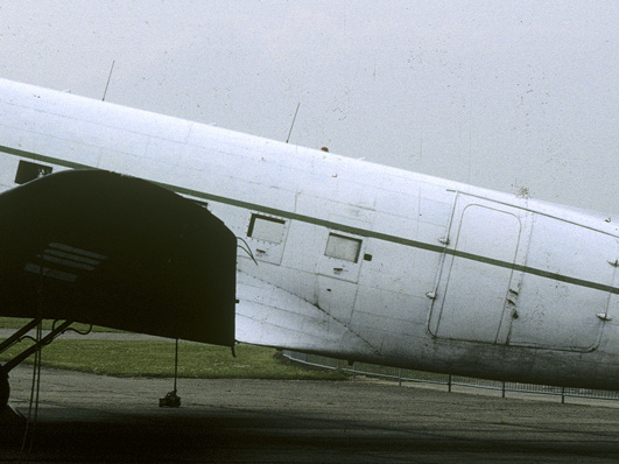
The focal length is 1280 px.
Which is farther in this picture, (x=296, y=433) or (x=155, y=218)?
(x=296, y=433)

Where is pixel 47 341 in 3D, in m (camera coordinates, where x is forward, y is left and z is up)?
(13.60, 2.81, -1.17)

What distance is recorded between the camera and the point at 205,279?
1308 cm

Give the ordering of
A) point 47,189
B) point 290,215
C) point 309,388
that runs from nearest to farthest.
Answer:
point 47,189
point 290,215
point 309,388

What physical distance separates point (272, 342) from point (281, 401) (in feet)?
31.9

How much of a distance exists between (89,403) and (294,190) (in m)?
7.81

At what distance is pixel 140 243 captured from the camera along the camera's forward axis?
40.5 ft

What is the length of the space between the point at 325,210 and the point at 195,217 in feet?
13.0

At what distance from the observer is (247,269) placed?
1543 cm

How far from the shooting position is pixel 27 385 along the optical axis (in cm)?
2507

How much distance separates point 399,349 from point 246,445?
91.1 inches

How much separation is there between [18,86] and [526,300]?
673cm

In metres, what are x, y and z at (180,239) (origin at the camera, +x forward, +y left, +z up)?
(12.27, 1.25, -0.08)

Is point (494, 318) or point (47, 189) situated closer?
point (47, 189)

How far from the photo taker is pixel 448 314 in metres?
15.6

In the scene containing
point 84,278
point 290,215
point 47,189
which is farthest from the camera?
point 290,215

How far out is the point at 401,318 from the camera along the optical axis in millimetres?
15564

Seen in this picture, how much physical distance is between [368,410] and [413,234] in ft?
26.7

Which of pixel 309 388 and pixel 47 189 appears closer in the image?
pixel 47 189

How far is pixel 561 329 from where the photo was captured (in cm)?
1563

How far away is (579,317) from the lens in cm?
1563

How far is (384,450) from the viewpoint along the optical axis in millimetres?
16083

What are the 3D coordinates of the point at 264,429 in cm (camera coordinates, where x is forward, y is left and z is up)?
(1856, 66, -289)
